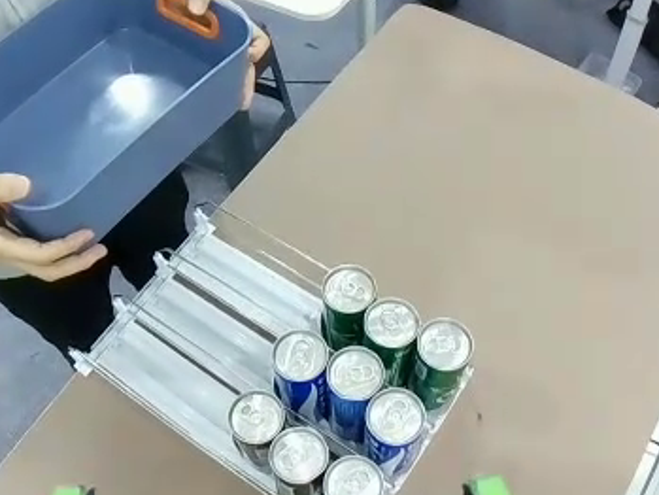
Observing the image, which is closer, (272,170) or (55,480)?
(55,480)

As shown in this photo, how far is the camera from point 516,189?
2.857 feet

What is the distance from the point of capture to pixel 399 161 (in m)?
0.896

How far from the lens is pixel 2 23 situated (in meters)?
0.589

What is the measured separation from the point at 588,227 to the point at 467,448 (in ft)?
1.103

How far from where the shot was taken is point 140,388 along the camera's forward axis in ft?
2.389

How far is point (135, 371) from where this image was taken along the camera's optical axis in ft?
2.423

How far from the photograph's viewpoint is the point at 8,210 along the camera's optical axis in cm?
51.0

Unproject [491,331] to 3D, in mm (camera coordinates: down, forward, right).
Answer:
(95, 766, 188)

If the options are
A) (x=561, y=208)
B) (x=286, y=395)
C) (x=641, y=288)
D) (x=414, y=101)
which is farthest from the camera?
(x=414, y=101)

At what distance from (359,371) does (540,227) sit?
0.372 meters

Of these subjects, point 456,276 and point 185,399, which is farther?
point 456,276

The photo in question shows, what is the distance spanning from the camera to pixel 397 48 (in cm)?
101.7

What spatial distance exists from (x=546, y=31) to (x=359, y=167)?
1852 millimetres

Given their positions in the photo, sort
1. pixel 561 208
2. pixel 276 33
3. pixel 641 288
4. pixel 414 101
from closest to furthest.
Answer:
pixel 641 288, pixel 561 208, pixel 414 101, pixel 276 33

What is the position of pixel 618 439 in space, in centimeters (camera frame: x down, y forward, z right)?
(20.9, 69.3, 32.5)

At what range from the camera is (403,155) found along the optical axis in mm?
901

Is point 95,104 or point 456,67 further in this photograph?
point 456,67

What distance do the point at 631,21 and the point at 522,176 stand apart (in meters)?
1.205

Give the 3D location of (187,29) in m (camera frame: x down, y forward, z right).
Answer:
(-0.226, 0.668, -0.143)

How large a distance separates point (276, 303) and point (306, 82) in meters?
1.600

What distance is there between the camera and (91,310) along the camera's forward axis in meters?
0.978

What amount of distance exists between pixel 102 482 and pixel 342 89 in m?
0.622
